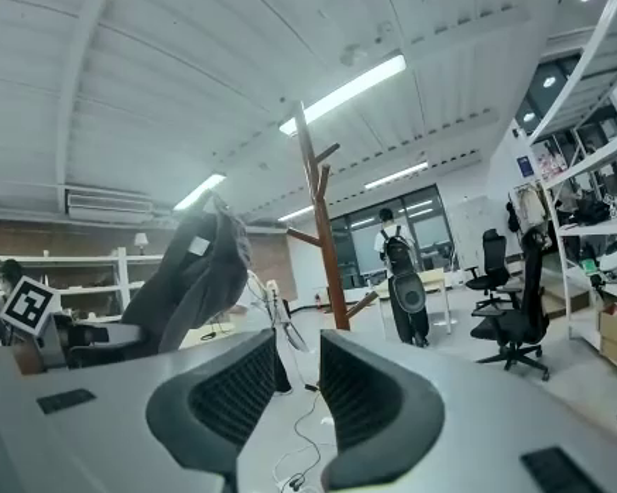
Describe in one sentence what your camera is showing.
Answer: Your gripper's two dark fingers are in front of a wooden coat rack with a dark garment beside it, in a large room with shelves, black office chairs and a person wearing a backpack, seen from behind.
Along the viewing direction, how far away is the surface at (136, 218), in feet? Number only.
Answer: 9.5
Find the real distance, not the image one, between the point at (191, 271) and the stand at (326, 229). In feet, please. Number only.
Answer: 1.0
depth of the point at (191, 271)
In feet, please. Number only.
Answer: 1.0
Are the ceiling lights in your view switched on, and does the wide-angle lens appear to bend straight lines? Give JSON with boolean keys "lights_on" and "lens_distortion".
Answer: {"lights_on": true, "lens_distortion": true}
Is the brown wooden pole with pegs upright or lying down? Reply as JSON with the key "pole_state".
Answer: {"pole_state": "upright"}
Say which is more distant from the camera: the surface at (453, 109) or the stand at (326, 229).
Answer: surface at (453, 109)
